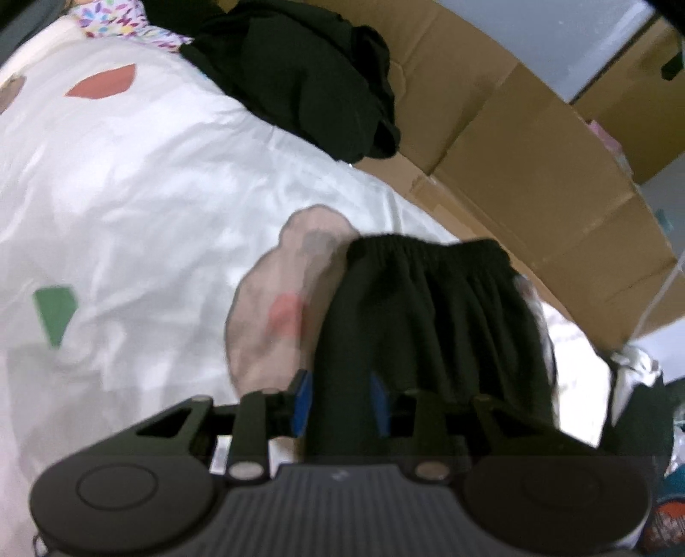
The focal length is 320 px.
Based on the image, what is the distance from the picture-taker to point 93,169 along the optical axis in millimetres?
199

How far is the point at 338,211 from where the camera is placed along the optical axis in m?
0.286

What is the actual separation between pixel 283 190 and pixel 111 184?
0.161m

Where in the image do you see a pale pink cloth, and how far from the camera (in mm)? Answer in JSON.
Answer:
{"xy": [274, 312], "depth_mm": 231}

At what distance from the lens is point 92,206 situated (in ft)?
0.656

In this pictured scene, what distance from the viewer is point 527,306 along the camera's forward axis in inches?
9.79

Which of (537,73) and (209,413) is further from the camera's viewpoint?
(537,73)

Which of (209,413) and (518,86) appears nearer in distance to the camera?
(209,413)

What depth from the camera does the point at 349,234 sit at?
0.282m

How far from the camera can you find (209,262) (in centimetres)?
22.7

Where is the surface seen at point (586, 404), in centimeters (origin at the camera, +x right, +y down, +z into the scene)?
(34.0, 13.6, 32.6)

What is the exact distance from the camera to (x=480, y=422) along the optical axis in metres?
0.077

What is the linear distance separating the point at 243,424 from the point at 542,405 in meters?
0.243

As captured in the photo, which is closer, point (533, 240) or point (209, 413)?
point (209, 413)

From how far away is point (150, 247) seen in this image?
0.213m

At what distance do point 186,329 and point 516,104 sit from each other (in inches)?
16.14

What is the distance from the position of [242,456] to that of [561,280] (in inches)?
19.46

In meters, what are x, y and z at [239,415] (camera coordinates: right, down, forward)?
(-0.029, 0.032, 0.085)

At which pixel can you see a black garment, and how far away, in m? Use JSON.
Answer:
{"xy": [433, 317], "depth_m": 0.246}
